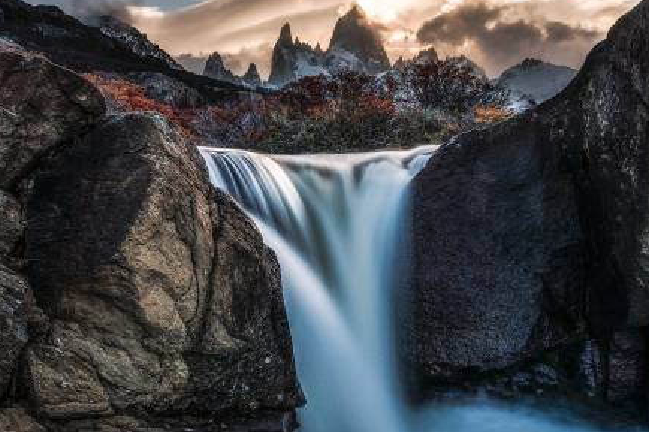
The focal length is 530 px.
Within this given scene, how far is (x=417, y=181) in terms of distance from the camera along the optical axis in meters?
7.06

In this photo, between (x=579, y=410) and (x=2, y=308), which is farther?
(x=579, y=410)

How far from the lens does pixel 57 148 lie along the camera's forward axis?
13.1 feet

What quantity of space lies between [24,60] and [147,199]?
55.2 inches

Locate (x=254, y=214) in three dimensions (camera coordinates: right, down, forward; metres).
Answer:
(-0.89, -0.02, 6.84)

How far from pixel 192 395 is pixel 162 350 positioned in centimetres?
41

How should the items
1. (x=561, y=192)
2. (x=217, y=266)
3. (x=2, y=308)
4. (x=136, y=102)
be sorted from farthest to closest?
(x=136, y=102) > (x=561, y=192) > (x=217, y=266) > (x=2, y=308)

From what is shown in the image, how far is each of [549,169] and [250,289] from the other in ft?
13.1

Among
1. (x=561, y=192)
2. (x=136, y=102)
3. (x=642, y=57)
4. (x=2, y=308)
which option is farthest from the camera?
(x=136, y=102)

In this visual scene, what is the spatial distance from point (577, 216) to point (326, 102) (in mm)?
8978

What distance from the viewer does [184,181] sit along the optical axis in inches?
160

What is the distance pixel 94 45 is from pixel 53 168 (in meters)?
31.5

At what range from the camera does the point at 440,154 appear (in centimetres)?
688

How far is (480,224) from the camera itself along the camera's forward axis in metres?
6.34

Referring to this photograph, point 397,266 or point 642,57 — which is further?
point 397,266

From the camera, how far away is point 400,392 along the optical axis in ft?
20.5

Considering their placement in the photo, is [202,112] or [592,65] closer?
[592,65]

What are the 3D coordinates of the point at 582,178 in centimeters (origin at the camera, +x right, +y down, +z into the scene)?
(297, -43, 598)

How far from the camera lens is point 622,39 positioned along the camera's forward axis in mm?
5480

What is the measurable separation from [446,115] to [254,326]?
37.5 feet

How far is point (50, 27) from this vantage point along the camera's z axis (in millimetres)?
29849

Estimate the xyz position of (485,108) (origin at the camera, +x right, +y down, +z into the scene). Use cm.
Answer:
(492, -329, 1598)

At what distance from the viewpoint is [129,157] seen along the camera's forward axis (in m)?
3.88
